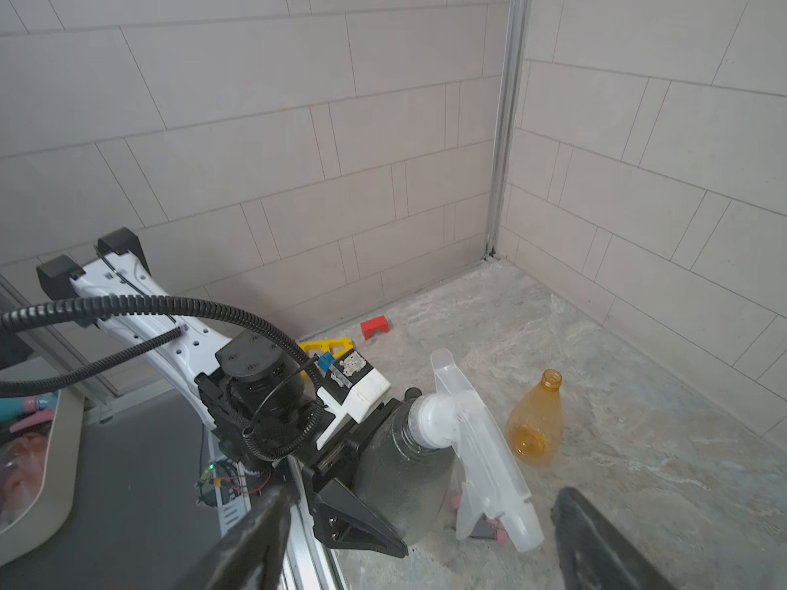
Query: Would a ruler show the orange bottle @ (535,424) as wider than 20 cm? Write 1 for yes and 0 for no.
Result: 0
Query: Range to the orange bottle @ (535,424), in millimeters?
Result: ~526 mm.
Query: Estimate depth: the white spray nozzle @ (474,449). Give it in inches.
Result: ~7.1 in.
